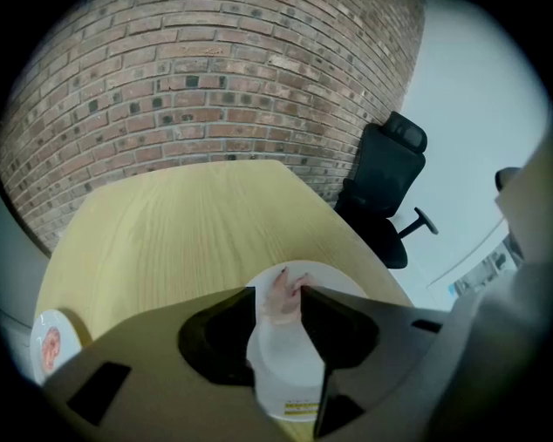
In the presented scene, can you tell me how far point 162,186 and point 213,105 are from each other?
0.350 meters

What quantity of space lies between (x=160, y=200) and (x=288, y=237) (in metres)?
0.240

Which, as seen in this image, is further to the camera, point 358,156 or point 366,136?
point 358,156

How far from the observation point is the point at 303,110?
1.563 ft

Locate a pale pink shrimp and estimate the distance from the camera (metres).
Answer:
(283, 302), 0.115 metres

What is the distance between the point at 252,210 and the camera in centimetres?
21.7

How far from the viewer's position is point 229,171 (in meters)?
0.309

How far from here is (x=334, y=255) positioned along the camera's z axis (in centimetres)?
17.5

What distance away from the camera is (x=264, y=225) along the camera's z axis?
7.75 inches

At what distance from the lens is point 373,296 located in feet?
0.441

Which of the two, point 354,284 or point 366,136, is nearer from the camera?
point 354,284

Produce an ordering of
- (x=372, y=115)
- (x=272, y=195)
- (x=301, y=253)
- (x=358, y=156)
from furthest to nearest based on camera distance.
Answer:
1. (x=358, y=156)
2. (x=372, y=115)
3. (x=272, y=195)
4. (x=301, y=253)

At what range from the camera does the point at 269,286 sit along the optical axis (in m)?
0.123

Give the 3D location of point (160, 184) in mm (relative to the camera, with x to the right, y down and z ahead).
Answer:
(-257, -82, 233)

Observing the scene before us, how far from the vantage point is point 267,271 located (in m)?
0.132

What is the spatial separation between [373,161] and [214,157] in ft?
3.003

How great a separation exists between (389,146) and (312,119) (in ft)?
1.876

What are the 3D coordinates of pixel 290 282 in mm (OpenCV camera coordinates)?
(15, 64, 130)

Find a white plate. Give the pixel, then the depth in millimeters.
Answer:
(329,277), 139 millimeters
